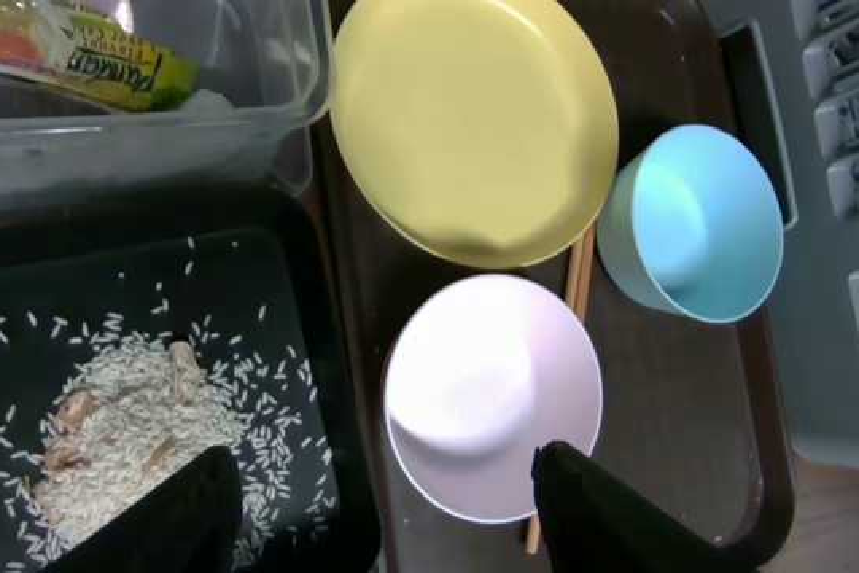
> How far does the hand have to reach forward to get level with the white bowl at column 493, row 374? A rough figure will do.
18 centimeters
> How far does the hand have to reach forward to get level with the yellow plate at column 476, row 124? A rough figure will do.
26 centimeters
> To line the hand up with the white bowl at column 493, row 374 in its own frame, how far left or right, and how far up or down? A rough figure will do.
7 centimeters right, 11 centimeters down
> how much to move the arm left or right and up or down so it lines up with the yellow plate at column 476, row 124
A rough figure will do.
6 centimeters right, 2 centimeters up
